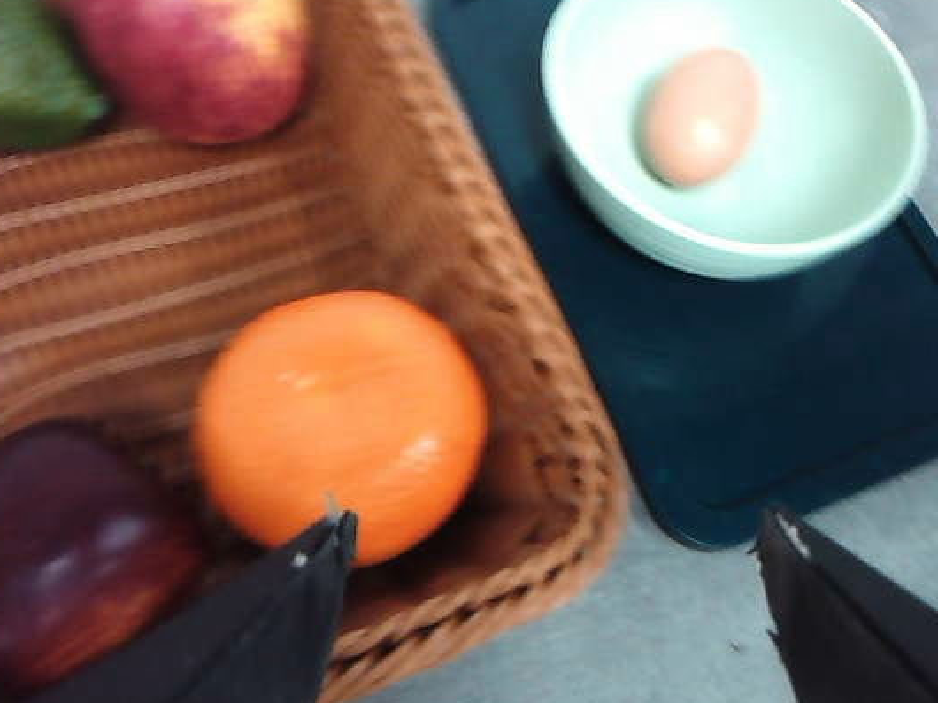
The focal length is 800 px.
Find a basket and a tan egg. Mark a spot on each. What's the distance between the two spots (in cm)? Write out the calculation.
Basket: at (420, 183), depth ≈ 26.4 cm
Tan egg: at (699, 115), depth ≈ 31.8 cm
Gap in the image plane ≈ 10.7 cm
Depth gap = 31.8 − 26.4 = 5.4 cm
Straight-line distance = √(gap in the image plane² + depth gap²) = √(10.7² + 5.4²) = 12.0 cm
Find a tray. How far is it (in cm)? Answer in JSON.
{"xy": [807, 397], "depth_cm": 30.5}
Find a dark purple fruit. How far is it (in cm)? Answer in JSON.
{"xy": [64, 556], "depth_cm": 18.4}
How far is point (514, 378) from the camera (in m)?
0.238
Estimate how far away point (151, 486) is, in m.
0.200
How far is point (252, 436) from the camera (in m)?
0.203
